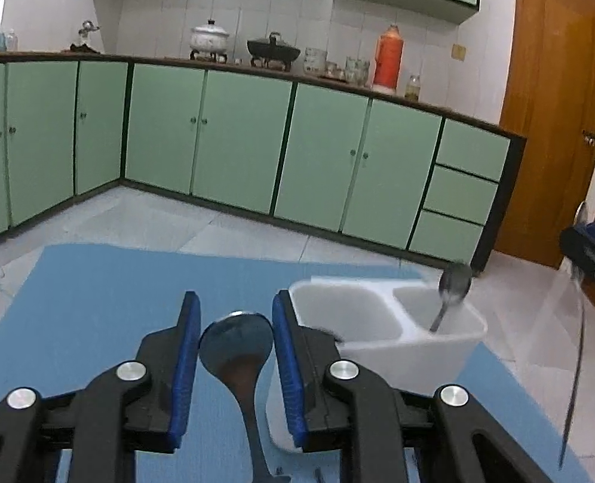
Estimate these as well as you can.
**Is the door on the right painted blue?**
No, it's brown.

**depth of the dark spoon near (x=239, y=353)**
0.12 m

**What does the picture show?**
A black gripper holds a spoon near a white divided container on a blue surface, with green kitchen cabinets behind.

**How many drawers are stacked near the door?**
There are three drawers.

